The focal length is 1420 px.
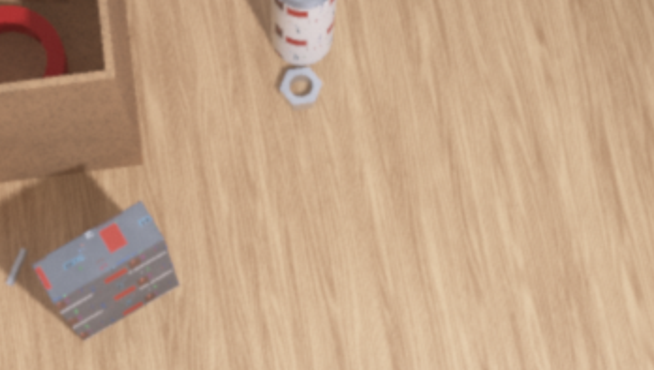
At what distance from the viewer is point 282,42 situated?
1.229 meters

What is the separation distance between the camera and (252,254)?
4.011 ft

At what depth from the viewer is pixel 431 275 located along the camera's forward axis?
122.2 cm

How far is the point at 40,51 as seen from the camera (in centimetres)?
126.5

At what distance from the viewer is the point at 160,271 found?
44.54 inches
